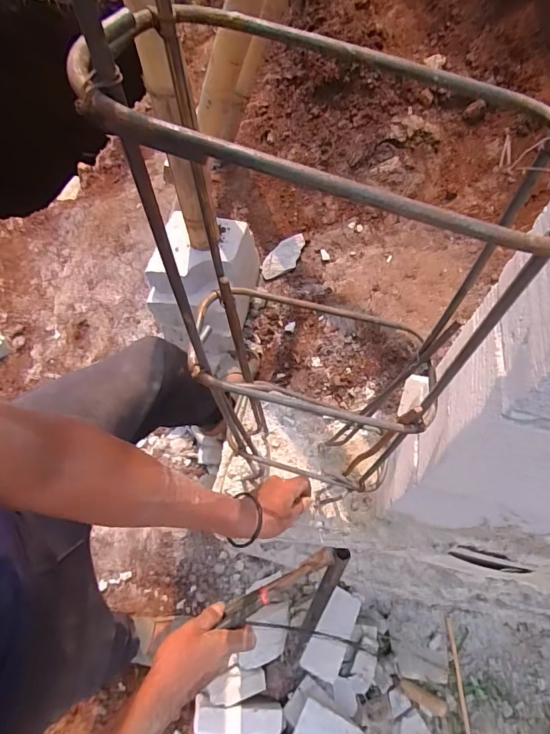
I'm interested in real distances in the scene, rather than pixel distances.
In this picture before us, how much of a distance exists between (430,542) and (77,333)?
3.785 ft

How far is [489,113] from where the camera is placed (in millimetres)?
1297

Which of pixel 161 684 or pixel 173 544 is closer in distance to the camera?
pixel 161 684

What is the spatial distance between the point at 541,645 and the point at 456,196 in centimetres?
129.5

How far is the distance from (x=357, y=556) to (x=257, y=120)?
5.326 ft

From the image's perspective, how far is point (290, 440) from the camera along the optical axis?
2.349 ft

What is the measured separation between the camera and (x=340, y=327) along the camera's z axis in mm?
1180

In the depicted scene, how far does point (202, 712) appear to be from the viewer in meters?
1.101

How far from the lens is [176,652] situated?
1.629 feet

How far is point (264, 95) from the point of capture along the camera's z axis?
6.167 feet

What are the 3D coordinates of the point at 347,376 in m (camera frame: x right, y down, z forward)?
(0.190, 0.020, 1.112)

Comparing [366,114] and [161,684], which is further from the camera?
[366,114]

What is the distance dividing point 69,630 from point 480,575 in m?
0.678

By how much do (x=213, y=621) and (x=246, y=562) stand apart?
2.450 ft

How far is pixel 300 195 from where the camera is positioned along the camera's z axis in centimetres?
138.8

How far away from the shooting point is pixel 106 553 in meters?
1.243

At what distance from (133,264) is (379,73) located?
97.7 cm

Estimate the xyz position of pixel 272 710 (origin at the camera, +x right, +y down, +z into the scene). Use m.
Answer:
(-0.001, 0.809, 1.096)

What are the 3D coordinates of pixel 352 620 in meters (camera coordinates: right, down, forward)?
(0.211, 0.668, 1.195)

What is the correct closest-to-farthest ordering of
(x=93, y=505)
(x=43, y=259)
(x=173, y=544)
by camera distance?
(x=93, y=505) → (x=173, y=544) → (x=43, y=259)

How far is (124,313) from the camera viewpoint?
1.365m

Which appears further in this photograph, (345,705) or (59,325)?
(59,325)

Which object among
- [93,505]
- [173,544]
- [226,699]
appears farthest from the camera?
[173,544]
